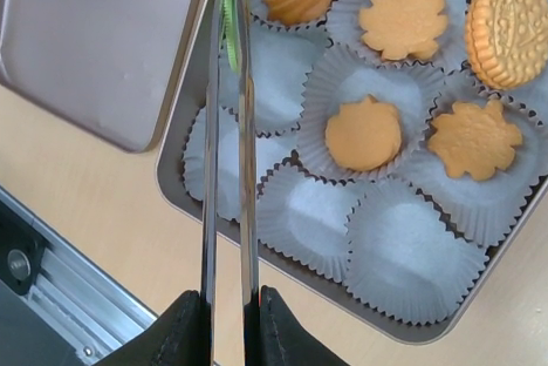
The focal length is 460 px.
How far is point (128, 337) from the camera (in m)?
0.396
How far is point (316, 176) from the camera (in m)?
0.266
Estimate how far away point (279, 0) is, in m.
0.249
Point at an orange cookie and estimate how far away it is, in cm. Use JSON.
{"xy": [474, 140], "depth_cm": 22.5}
